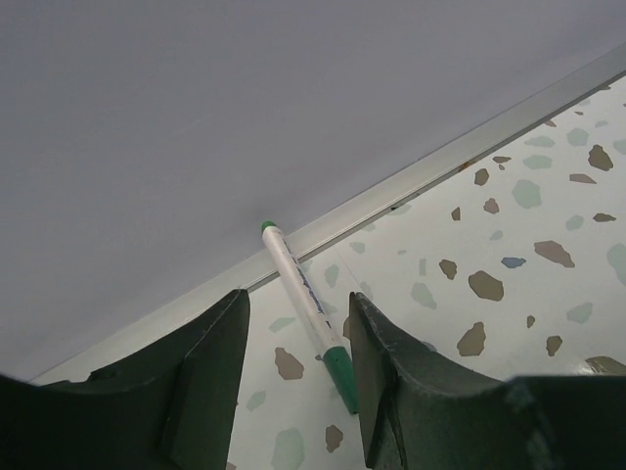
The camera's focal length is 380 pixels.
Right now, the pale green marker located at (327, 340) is 0.059 m from the gripper tips.
